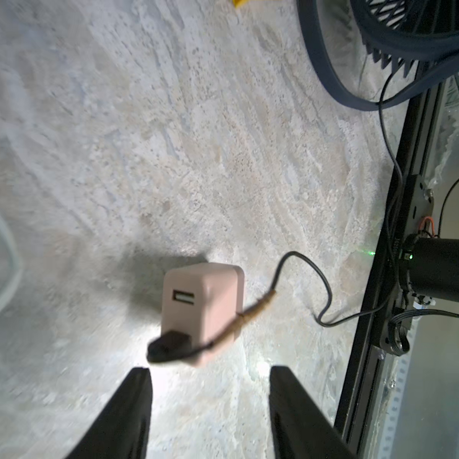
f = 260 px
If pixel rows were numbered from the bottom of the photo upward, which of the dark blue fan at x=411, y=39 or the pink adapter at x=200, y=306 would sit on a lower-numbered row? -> The pink adapter.
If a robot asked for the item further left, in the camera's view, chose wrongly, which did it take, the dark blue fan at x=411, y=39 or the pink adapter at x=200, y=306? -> The dark blue fan.
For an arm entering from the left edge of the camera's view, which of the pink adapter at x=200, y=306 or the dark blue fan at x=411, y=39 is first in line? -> The pink adapter.
